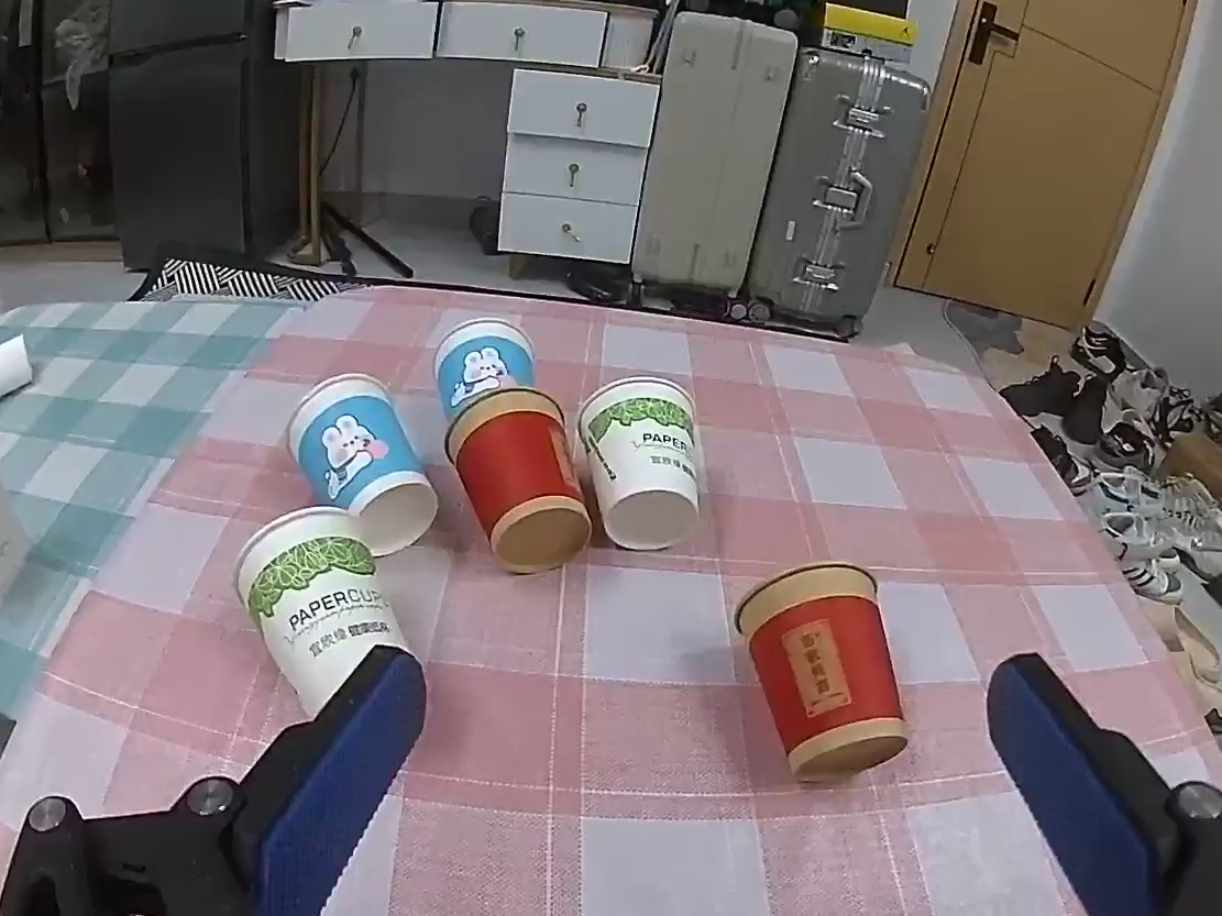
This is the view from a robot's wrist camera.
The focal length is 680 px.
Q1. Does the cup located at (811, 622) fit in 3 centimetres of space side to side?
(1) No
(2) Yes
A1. 1

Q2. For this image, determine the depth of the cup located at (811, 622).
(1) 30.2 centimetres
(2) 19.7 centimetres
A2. 1

